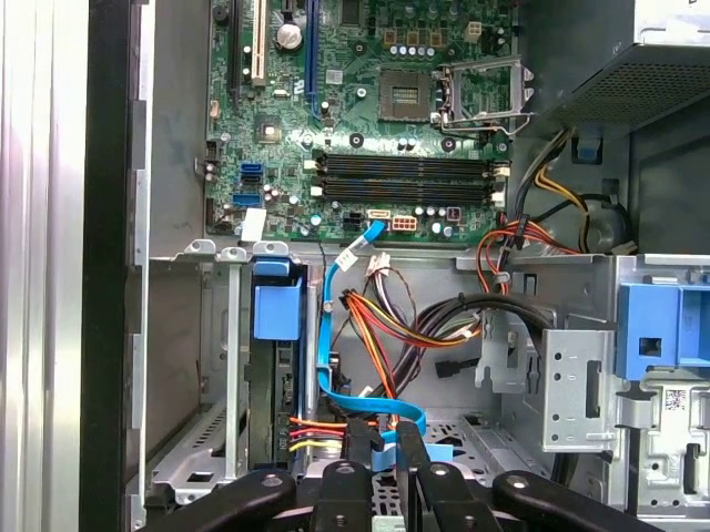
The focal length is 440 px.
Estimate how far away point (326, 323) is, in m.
0.302
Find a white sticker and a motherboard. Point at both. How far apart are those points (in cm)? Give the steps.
White sticker: at (252, 227), depth ≈ 29.6 cm
Motherboard: at (358, 111), depth ≈ 35.9 cm
Gap in the image plane ≈ 12.5 cm
Depth gap = 35.9 - 29.6 = 6.3 cm
Straight-line distance = sqrt(gap in the image plane^2 + depth gap^2) = sqrt(12.5^2 + 6.3^2) = 14.0 cm
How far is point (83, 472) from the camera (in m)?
0.198
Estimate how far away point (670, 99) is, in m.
0.286
